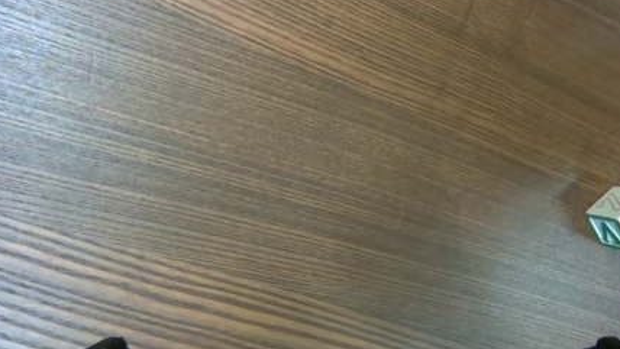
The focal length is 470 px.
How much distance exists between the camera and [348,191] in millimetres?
265

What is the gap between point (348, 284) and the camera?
0.880ft

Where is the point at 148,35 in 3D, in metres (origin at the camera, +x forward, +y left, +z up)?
(0.242, 0.078, 0.068)

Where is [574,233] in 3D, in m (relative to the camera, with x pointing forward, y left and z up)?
(0.296, -0.178, -0.040)

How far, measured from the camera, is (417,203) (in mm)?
274

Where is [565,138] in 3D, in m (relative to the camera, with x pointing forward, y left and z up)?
(0.291, -0.167, 0.024)

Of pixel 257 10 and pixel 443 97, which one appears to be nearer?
pixel 257 10

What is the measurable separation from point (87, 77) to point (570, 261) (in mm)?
305

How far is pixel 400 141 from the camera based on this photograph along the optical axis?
0.885 ft

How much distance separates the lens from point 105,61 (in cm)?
23.9

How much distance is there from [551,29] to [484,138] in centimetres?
8.3

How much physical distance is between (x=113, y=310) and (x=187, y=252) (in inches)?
1.79

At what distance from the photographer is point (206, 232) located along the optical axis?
9.93 inches

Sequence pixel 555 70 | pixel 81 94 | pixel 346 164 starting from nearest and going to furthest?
1. pixel 81 94
2. pixel 346 164
3. pixel 555 70

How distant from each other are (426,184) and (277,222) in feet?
0.30

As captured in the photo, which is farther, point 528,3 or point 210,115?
point 528,3

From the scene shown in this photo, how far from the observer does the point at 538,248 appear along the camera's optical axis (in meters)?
0.29

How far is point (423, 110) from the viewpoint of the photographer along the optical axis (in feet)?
0.89

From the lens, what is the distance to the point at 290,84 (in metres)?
0.26

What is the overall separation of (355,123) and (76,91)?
13.9 centimetres

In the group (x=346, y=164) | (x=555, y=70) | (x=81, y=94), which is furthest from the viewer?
(x=555, y=70)

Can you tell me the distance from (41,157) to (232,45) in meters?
0.10
